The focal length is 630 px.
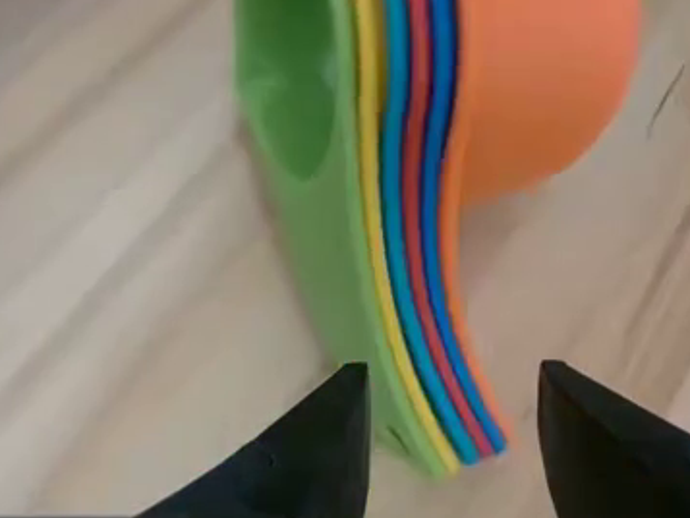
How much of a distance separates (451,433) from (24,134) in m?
0.13

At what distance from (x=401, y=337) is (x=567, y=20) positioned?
7.0 cm

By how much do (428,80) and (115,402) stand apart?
10.7 centimetres

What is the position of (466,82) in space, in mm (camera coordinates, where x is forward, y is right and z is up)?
(111, 22, 32)

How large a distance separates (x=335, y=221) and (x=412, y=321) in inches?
1.04

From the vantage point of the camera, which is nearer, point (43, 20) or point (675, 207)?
point (43, 20)

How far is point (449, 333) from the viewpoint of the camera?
0.435 feet

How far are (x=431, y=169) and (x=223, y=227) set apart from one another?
73 mm

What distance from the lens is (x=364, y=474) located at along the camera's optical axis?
92 millimetres

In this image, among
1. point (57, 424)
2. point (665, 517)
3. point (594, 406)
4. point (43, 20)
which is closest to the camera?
point (665, 517)

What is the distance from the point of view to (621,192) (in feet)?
0.64

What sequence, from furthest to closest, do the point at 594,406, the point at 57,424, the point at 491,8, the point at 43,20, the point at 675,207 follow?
the point at 675,207
the point at 43,20
the point at 57,424
the point at 491,8
the point at 594,406

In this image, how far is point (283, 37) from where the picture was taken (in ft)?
0.51

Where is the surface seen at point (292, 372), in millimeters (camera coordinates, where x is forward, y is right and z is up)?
(165, -13, -30)

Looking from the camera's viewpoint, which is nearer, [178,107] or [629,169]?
[178,107]

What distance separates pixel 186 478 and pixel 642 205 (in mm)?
159

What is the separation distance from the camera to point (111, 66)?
178 mm

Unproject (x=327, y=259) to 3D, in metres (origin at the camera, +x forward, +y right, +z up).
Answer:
(0.142, -0.003, 0.000)

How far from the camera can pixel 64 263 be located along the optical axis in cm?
16.3

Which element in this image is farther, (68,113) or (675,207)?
(675,207)

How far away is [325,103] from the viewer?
0.501 feet

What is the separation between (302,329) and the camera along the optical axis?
0.553 ft

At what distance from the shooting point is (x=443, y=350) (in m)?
0.13
